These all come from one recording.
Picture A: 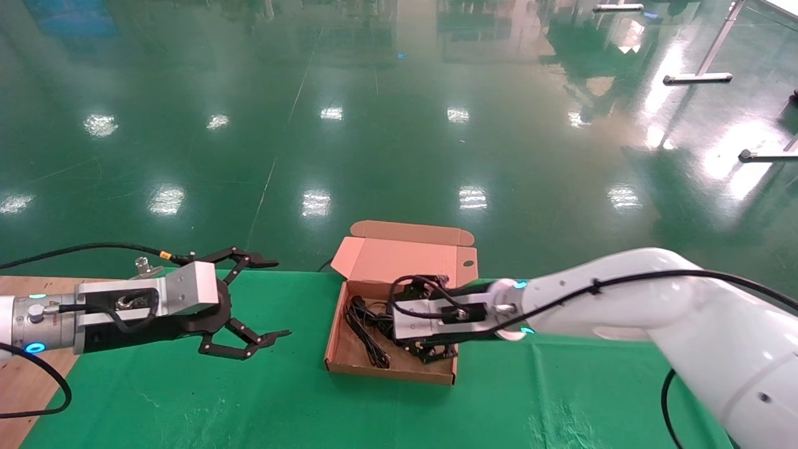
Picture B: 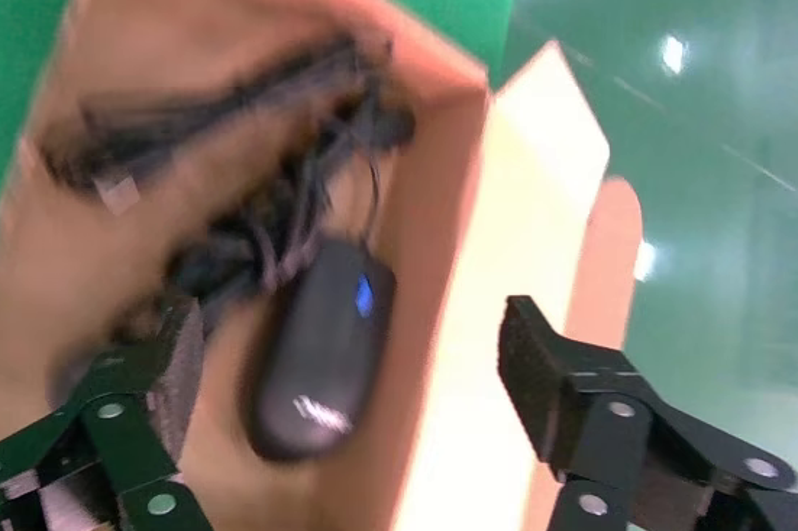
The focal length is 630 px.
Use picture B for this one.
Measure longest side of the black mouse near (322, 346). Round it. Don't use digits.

Eleven centimetres.

